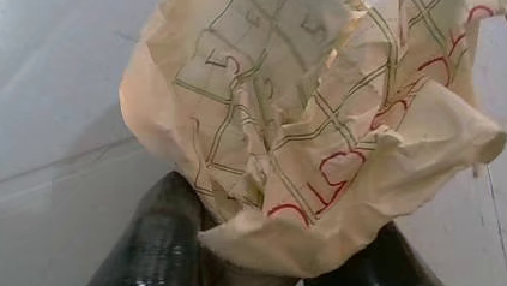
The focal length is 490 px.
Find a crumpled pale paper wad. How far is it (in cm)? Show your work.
Location: (312, 66)
Edge pixels: (133, 53), (505, 135)
Span in the image = √((505 - 133)² + (135 - 53)²) = 381 px
Real span ≈ 7.0 cm
Distance from the camera = focal length × real span / span in the image = 490 × 7.0 / 381 = 9.0 cm
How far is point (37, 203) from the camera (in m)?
0.10
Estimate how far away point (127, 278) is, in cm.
6.4
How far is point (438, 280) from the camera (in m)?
0.07
